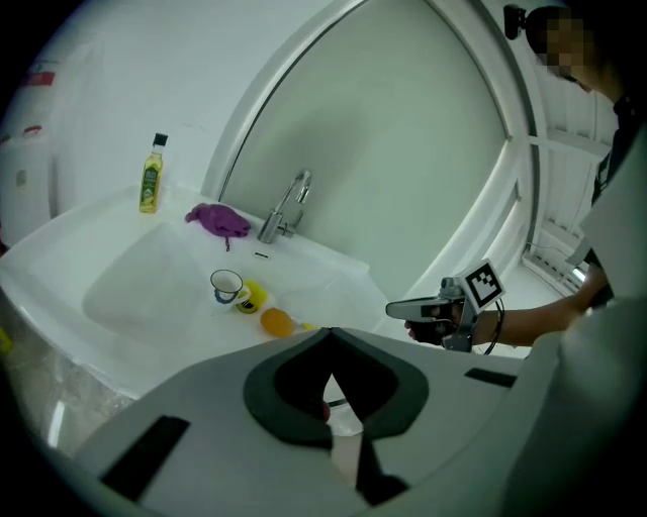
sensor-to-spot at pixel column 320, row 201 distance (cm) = 64.4
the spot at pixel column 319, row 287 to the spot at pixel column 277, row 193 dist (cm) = 41.3
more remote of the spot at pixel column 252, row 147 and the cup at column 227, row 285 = spot at pixel column 252, row 147
